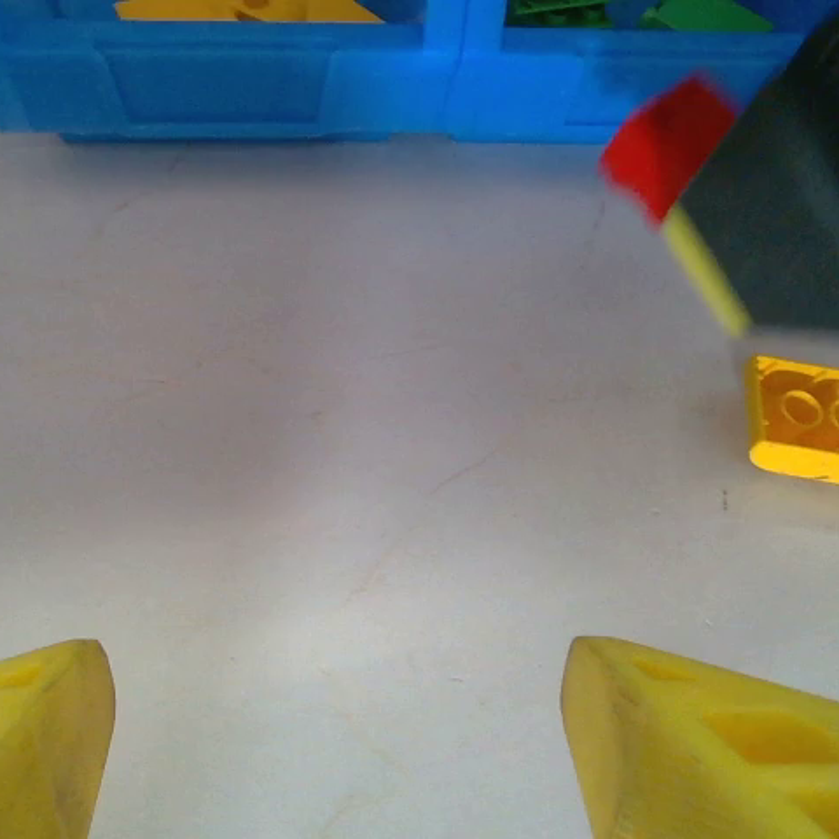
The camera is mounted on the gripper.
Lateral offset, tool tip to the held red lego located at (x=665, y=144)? Something like 9.1 centimeters right.
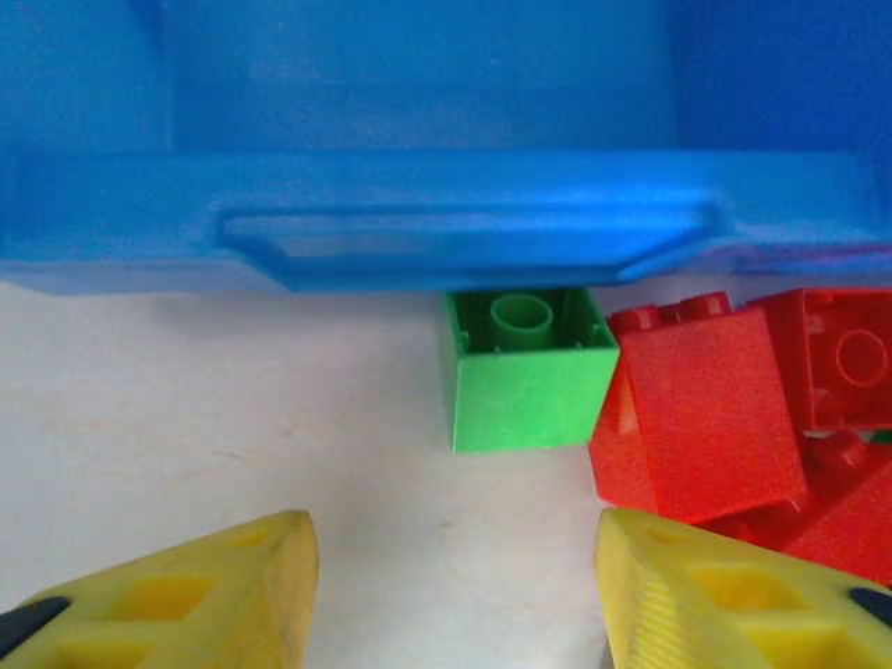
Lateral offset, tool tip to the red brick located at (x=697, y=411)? Something like 4.7 centimeters right.
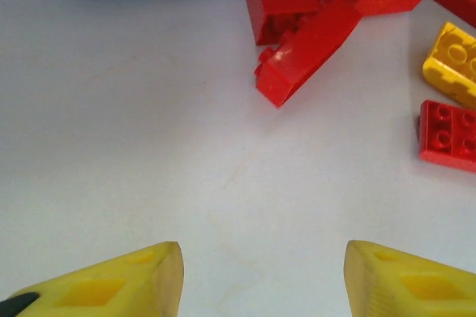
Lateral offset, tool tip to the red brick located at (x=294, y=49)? Something like 1.6 centimeters right.
